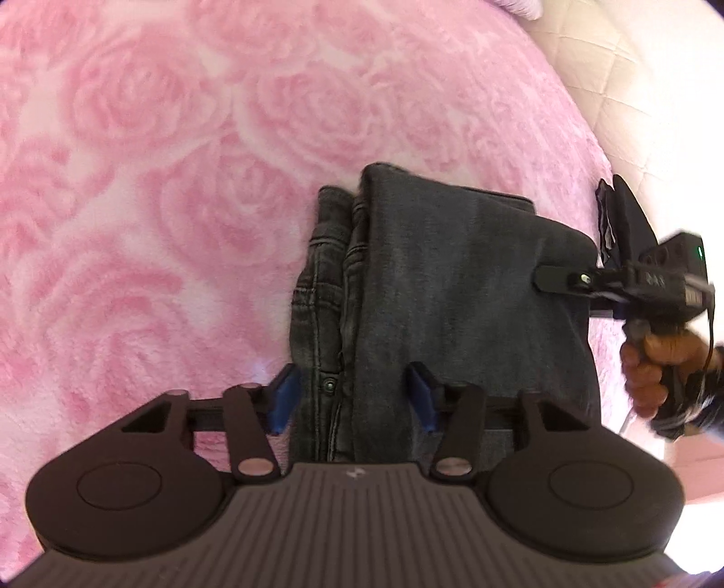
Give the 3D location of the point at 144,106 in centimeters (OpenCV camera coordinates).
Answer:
(-13.4, -11.8, 15.7)

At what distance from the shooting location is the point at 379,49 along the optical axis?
0.924 ft

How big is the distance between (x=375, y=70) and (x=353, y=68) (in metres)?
0.027

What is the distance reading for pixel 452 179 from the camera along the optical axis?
0.922ft

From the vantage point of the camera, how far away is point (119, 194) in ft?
0.471

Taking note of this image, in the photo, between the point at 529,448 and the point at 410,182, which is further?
the point at 410,182

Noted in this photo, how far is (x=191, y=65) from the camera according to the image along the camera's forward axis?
6.97 inches

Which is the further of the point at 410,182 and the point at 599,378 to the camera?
the point at 599,378

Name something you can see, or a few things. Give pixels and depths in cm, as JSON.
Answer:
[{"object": "pink rose blanket", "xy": [159, 189], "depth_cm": 15.6}]

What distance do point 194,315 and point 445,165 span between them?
240 millimetres

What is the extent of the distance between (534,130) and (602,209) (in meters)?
0.209

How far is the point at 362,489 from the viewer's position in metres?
0.056

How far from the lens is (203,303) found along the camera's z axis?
16.1 cm

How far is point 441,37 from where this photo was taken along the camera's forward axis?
0.368m

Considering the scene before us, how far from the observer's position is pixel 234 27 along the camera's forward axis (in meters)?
0.201

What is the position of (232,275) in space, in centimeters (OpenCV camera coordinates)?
(-6.6, -0.9, 17.1)

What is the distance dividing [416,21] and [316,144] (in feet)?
1.050

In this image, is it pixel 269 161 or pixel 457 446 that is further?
pixel 269 161
